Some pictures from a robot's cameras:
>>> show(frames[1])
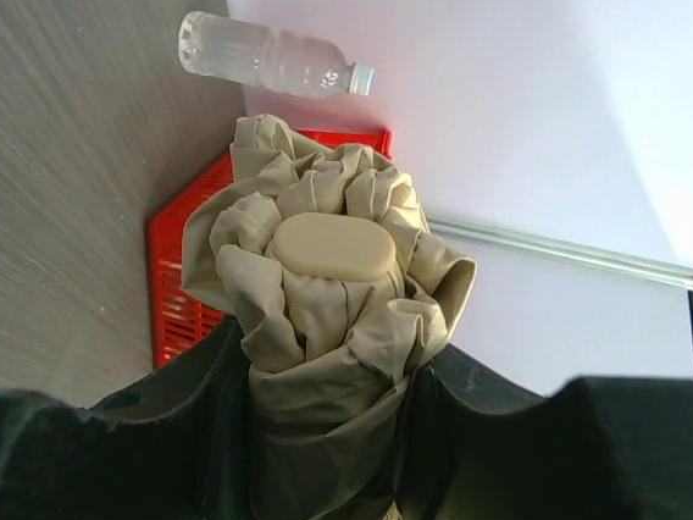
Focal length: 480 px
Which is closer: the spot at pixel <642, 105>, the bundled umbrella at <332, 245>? The bundled umbrella at <332, 245>
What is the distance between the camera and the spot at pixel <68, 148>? 359 mm
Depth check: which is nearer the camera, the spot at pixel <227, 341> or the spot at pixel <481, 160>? The spot at pixel <227, 341>
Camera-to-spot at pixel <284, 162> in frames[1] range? 124 mm
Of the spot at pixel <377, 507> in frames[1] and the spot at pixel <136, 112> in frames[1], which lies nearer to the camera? The spot at pixel <377, 507> in frames[1]
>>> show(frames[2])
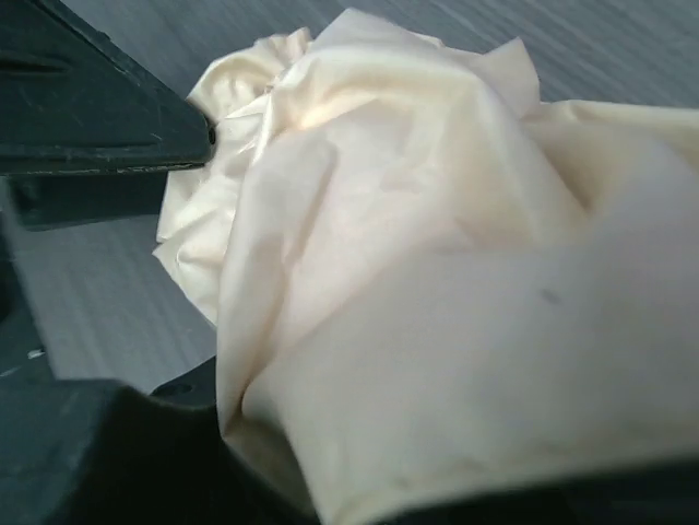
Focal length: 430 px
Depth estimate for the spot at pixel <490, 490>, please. 30 mm
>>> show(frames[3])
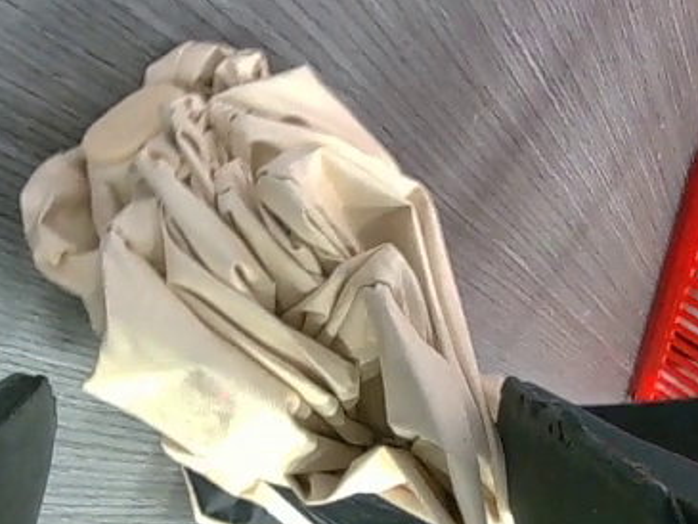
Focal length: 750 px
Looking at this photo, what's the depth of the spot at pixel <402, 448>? 146 mm
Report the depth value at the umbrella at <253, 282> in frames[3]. 131 mm
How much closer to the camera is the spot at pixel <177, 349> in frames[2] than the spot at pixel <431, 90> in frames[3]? 32 mm
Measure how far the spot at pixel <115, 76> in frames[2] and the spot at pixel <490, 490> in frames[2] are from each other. 116 mm
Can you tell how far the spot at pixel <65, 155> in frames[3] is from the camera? 144 mm
